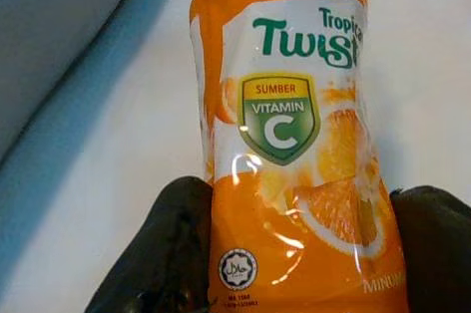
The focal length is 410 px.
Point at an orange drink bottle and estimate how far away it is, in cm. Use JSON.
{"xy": [295, 158], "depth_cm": 8.6}
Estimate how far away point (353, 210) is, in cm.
8.2
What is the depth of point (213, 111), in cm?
9.8
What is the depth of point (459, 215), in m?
0.078
